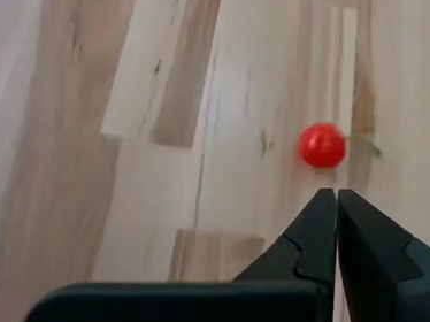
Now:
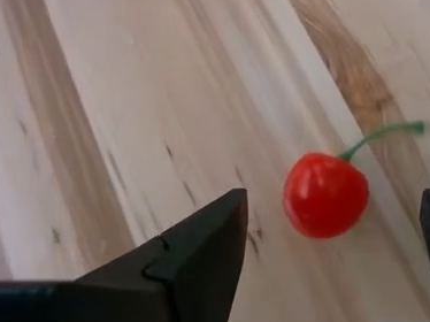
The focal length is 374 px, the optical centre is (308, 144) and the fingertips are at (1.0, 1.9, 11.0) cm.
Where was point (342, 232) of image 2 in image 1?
[322, 167]
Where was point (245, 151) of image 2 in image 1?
[288, 104]
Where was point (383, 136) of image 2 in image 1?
[359, 146]
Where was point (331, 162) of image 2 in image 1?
[334, 136]
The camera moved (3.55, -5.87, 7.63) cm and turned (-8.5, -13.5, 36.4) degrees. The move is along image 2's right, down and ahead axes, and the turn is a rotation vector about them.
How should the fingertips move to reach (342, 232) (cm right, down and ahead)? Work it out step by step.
Match in image 1: (322, 167)
Lens distortion: small
With the camera's turn undone = (322, 167) rotated by (8.5, 13.5, -36.4) degrees = (401, 73)
Parallax in y = 73 - 232 = -159 px
Pixels from centre = 73 - 144 = -71 px
Depth = (focal length · move down - pixels from centre · move ahead) / parallax = (374 · (-5.87) - (-71) · 7.63) / (-159) = (-2195.38 - (-541.73)) / (-159) = -1653.65 / (-159) = 10.4 cm
Right of the camera = (x - centre x) · depth / focal length = (342 - 308) · 10.4 / 374 = 0.9 cm
Down from the camera = (y - centre y) · depth / focal length = (232 - 144) · 10.4 / 374 = 2.4 cm
Offset = (right, down, depth) - fingertips = (0.9, 2.4, 10.4) - (1.0, 1.9, 11.0) = (-0.1, 0.5, -0.6) cm
Is that point where the fingertips would close? yes
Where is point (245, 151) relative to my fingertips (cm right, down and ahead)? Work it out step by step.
Match in image 1: (288, 104)
Lens distortion: small
With the camera's turn undone = (288, 104) rotated by (8.5, 13.5, -36.4) degrees = (333, 42)
Parallax in y = 42 - 151 = -109 px
Pixels from centre = 42 - 144 = -102 px
Depth = (focal length · move down - pixels from centre · move ahead) / parallax = (374 · (-5.87) - (-102) · 7.63) / (-109) = (-2195.38 - (-778.26)) / (-109) = -1417.12 / (-109) = 13.0 cm
Right of the camera = (x - centre x) · depth / focal length = (245 - 308) · 13.0 / 374 = -2.2 cm
Down from the camera = (y - centre y) · depth / focal length = (151 - 144) · 13.0 / 374 = 0.2 cm
Offset = (right, down, depth) - fingertips = (-2.2, 0.2, 13.0) - (1.0, 1.9, 11.0) = (-3.2, -1.7, 2.0) cm
Is that point where the fingertips would close? no
